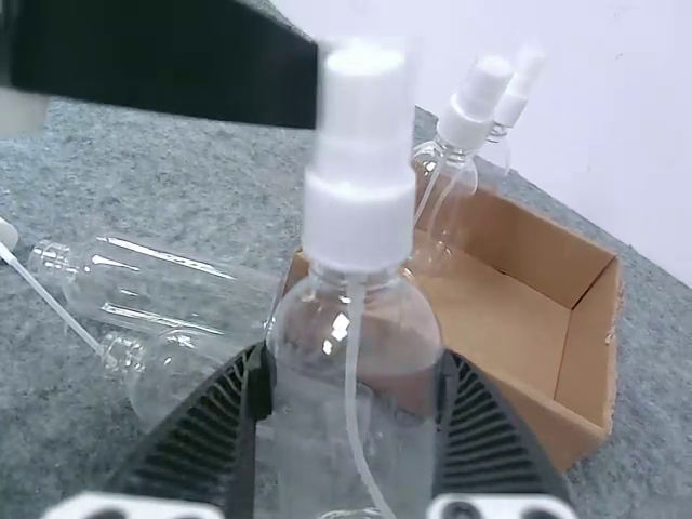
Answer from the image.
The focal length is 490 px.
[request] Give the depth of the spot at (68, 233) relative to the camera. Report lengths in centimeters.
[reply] 27.0 centimeters
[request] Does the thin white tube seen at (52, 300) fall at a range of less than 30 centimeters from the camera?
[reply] yes
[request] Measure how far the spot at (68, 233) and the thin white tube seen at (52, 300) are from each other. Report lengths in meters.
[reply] 0.053 meters
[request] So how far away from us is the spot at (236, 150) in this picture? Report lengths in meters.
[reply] 0.376 meters
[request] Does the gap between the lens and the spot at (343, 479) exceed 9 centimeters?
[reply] yes
